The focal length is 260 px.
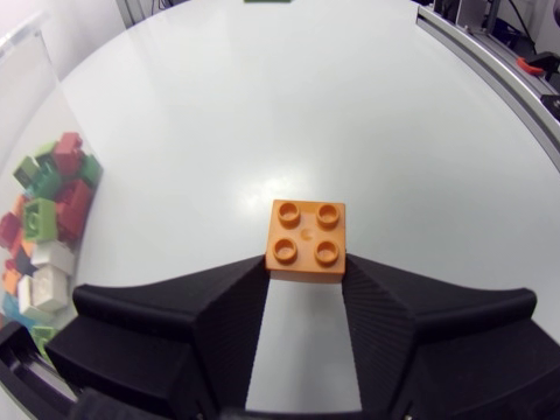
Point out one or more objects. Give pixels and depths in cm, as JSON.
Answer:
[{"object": "orange brick", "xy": [308, 237], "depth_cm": 10.6}]

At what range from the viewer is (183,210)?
0.194 meters

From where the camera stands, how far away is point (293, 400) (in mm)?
119

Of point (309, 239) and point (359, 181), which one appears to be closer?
point (309, 239)

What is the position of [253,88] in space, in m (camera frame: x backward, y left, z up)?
(-0.265, 0.031, 0.132)

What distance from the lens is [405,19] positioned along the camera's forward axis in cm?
34.3

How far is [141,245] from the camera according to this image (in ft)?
0.601

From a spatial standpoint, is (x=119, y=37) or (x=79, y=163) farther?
(x=119, y=37)

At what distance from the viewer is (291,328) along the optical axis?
141 millimetres

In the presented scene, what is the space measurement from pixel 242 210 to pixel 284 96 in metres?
0.134

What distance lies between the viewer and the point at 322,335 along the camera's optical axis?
136 millimetres

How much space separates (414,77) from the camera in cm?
24.5

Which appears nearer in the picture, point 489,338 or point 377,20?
point 489,338

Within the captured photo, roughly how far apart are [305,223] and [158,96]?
0.953 ft

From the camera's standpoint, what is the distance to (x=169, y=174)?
0.708 feet

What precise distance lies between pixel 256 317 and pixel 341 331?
0.072m

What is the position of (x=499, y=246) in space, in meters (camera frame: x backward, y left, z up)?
(-0.140, -0.155, -0.030)

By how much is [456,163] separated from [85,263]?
32.5 cm
